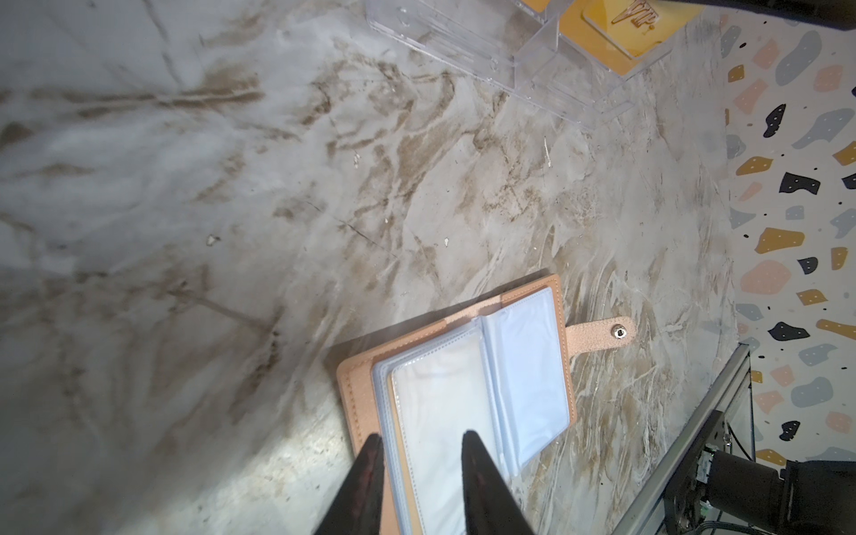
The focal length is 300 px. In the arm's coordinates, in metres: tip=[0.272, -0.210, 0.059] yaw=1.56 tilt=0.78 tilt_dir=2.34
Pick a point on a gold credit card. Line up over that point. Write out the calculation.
Gold credit card: pixel (637, 23)
Going straight down, the gripper lands at: (369, 409)
Error right in the picture ≈ 0.158 m
Error up in the picture ≈ 0.203 m
Picture right, in the arm's axes = (cos(yaw), sin(yaw)) = (cos(1.56), sin(1.56)) = (0.011, 1.000)
Picture up, in the arm's axes = (-sin(yaw), cos(yaw)) = (-1.000, 0.011)
Move = error right · picture right + error up · picture up = 0.158 · (0.011, 1.000) + 0.203 · (-1.000, 0.011) = (-0.201, 0.160) m
Target = tip + move = (0.272, -0.210) + (-0.201, 0.160) = (0.071, -0.050) m
Length of the move = √((-0.201)² + 0.160²) = 0.257 m
Lined up already (within 0.02 m)? 0.257 ≥ 0.02, so no
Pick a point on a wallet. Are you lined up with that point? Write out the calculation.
Wallet: pixel (477, 372)
Going straight down, the gripper lands at: (369, 409)
Error right in the picture ≈ 0.059 m
Error up in the picture ≈ 0.007 m
Picture right, in the arm's axes = (cos(yaw), sin(yaw)) = (cos(1.56), sin(1.56)) = (0.011, 1.000)
Picture up, in the arm's axes = (-sin(yaw), cos(yaw)) = (-1.000, 0.011)
Move = error right · picture right + error up · picture up = 0.059 · (0.011, 1.000) + 0.007 · (-1.000, 0.011) = (-0.006, 0.059) m
Target = tip + move = (0.272, -0.210) + (-0.006, 0.059) = (0.266, -0.151) m
Length of the move = √((-0.006)² + 0.059²) = 0.059 m
Lined up (within 0.02 m)? 0.059 ≥ 0.02, so no
